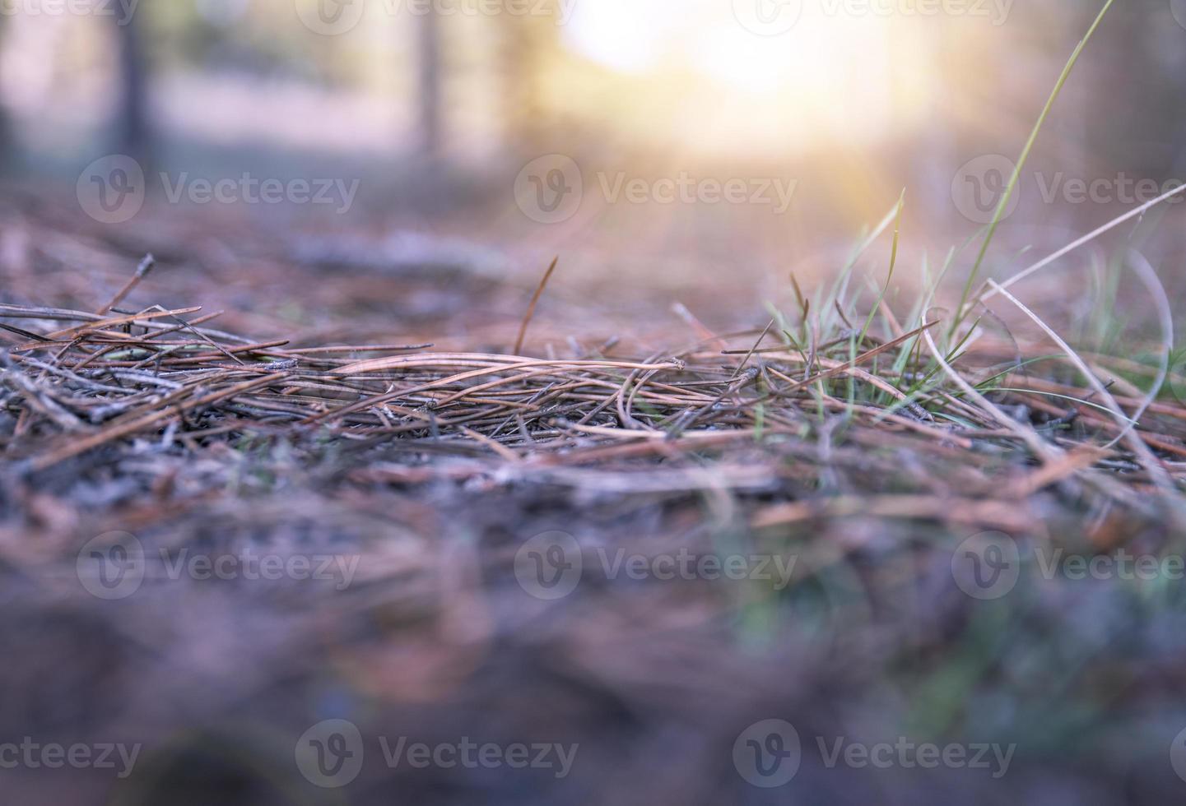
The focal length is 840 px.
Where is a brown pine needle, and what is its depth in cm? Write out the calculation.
Position in the image: (532, 305)
Opposite edges: (513, 352), (556, 255)
Span in pixels = √((556 − 513)² + (352 − 255)²) = 106 px
Physical span ≈ 3.0 cm
Depth = focal length × physical span / span in pixels = 840 × 3.0 / 106 = 23.8 cm
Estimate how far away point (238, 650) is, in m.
0.159
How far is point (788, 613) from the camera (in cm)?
16.7
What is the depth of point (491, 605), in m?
0.167
